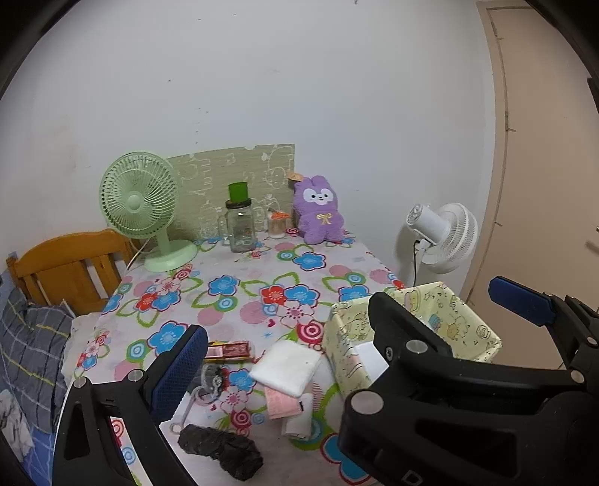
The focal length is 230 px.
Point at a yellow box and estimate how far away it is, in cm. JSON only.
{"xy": [440, 309], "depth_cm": 31.6}
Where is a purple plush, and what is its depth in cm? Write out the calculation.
Position in the image: (315, 198)
Edge pixels: (298, 214), (337, 205)
Size in the image = √((337 − 298)² + (214 − 205)²) = 40 px
Real size ≈ 12.1 cm
Depth = focal length × real size ÷ size in the image = 230 × 12.1 ÷ 40 = 69.6 cm
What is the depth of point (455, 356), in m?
0.271
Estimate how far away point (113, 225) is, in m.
0.424
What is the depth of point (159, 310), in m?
0.410
